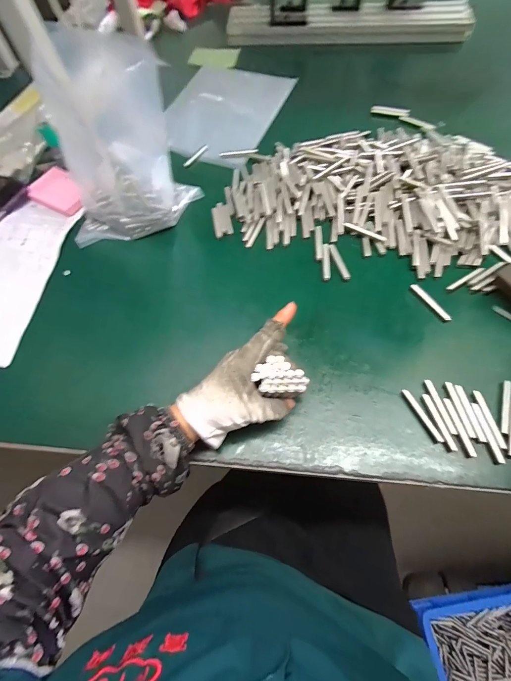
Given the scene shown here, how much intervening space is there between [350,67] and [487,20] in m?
0.341

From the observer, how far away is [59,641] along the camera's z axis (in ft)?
0.757

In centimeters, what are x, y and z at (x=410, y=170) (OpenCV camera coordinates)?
(21.7, -23.8, 46.1)

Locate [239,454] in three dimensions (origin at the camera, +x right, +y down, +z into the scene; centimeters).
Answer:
(-1.6, 11.3, 32.7)

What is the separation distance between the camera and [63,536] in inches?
9.53

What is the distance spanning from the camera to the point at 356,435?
33.2cm

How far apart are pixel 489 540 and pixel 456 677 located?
291mm

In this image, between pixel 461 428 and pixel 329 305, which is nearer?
pixel 461 428

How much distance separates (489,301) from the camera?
0.396m

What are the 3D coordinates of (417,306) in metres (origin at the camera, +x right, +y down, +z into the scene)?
(0.196, -0.042, 0.396)

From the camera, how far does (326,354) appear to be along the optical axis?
373mm

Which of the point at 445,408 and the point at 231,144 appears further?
the point at 231,144

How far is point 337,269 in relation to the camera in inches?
16.65

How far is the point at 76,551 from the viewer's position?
246 millimetres

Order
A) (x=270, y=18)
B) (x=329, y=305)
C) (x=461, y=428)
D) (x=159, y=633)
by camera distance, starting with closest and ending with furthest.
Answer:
(x=159, y=633) → (x=461, y=428) → (x=329, y=305) → (x=270, y=18)

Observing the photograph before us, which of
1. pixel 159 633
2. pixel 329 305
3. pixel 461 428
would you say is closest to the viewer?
pixel 159 633

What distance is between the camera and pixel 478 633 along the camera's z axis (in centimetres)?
72.6

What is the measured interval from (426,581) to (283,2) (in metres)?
1.372

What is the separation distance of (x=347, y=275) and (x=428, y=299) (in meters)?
0.100

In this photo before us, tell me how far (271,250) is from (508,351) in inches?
11.89

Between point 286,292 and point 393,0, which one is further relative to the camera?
point 393,0

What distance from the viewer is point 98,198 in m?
0.448

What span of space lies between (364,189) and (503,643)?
991 mm
